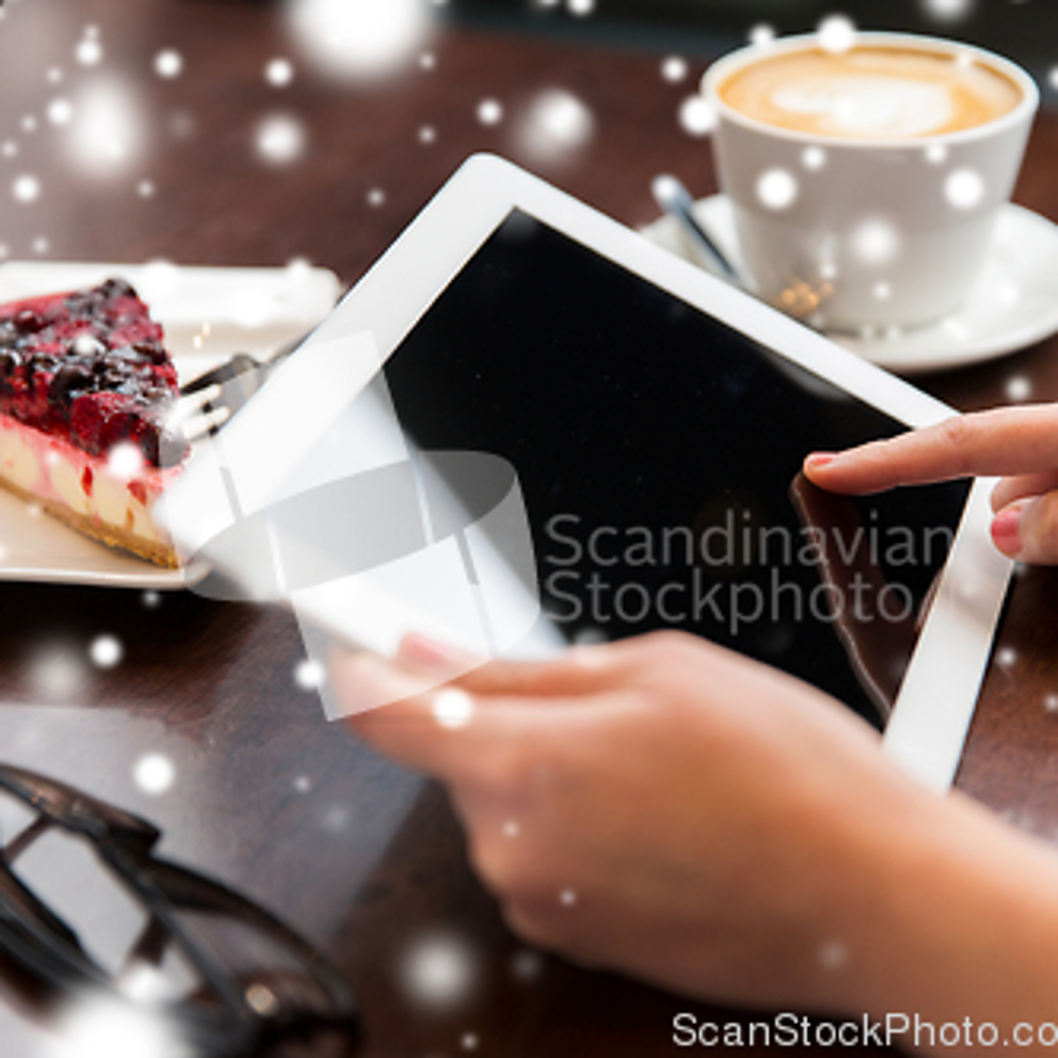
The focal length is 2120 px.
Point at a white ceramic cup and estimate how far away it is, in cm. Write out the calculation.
Position in the image: (865, 201)
Opposite edges: (735, 208), (1011, 189)
Span in the image = √((1011 − 735)² + (208 − 189)²) = 277 px
True span ≈ 9.2 cm
Depth = focal length × true span ÷ span in the image = 2120 × 9.2 ÷ 277 = 70.4 cm
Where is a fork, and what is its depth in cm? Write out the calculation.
Position in the image: (227, 392)
Opposite edges: (173, 424), (312, 332)
Span in the image = √((312 − 173)² + (424 − 332)²) = 167 px
True span ≈ 5.2 cm
Depth = focal length × true span ÷ span in the image = 2120 × 5.2 ÷ 167 = 66.0 cm
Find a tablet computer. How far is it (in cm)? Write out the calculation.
Position in the image: (595, 468)
Opposite edges: (271, 386), (1008, 576)
Span in the image = √((1008 − 271)² + (576 − 386)²) = 761 px
True span ≈ 20.0 cm
Depth = focal length × true span ÷ span in the image = 2120 × 20.0 ÷ 761 = 55.7 cm
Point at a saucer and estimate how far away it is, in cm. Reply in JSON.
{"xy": [989, 312], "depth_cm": 72.8}
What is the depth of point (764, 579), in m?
0.55
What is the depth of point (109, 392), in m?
0.64
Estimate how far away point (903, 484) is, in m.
0.58
